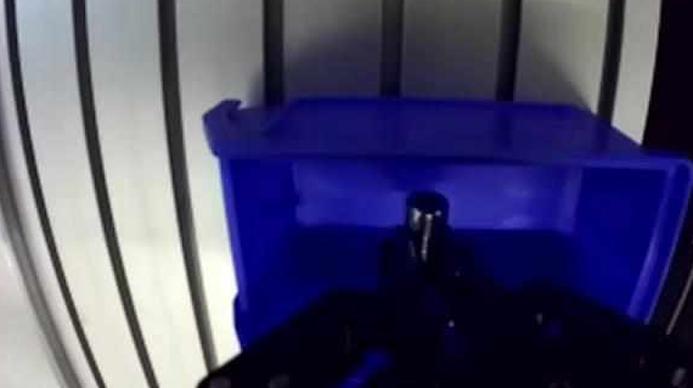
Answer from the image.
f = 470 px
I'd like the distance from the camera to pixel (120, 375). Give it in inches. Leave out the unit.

11.2

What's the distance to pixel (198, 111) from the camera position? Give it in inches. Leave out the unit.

8.1

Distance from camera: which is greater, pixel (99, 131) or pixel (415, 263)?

pixel (99, 131)

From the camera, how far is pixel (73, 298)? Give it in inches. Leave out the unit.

10.2

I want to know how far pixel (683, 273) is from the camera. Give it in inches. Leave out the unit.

50.1

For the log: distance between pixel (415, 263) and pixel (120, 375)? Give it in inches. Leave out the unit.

9.9

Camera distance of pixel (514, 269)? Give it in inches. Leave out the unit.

8.2

